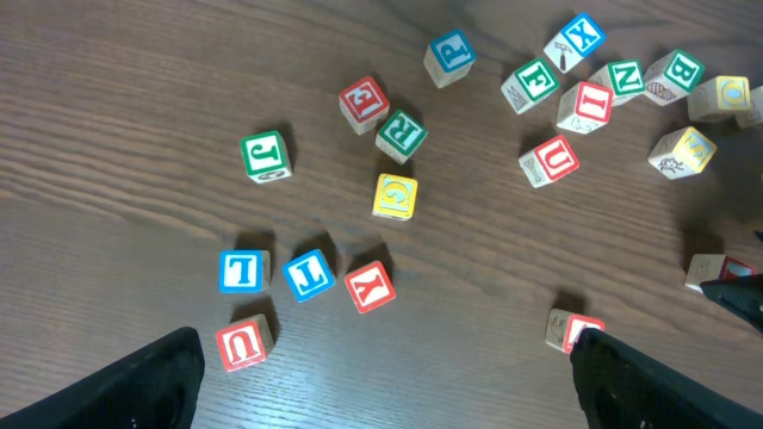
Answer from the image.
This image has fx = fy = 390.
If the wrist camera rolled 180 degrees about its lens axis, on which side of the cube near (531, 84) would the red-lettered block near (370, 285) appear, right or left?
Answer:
right
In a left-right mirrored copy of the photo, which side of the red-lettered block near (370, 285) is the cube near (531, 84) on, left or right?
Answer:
left
